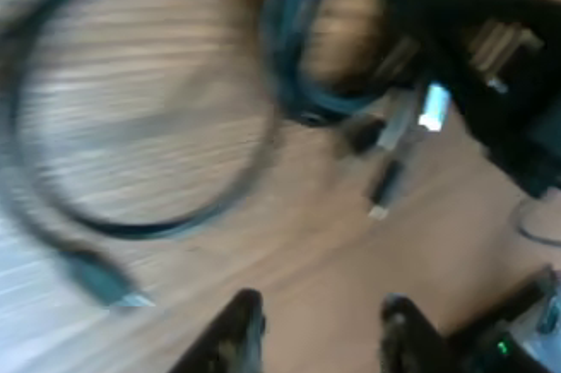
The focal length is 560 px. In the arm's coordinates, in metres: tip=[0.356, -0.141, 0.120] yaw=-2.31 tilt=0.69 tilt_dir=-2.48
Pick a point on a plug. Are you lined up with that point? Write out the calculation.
Plug: pixel (98, 276)
Going straight down, the gripper lands at: (73, 57)
Gap right in the picture: about -0.012 m, after correcting for the viewing angle (in raw pixels, the point is right of the landing spot)
Gap up in the picture: about -0.096 m
Picture right, in the arm's axes = (cos(yaw), sin(yaw)) = (cos(-2.31), sin(-2.31)) = (-0.674, -0.739)
Picture up, in the arm's axes = (-sin(yaw), cos(yaw)) = (0.739, -0.674)
Move = gap right * picture right + gap up * picture up = -0.012 * (-0.674, -0.739) + (-0.096) * (0.739, -0.674) = (-0.063, 0.074) m
Goal = tip + move = (0.356, -0.141) + (-0.063, 0.074) = (0.293, -0.067) m
Distance to move = sqrt((-0.063)^2 + 0.074^2) = 0.097 m
Lined up (within 0.02 m)? 0.097 >= 0.02, so no
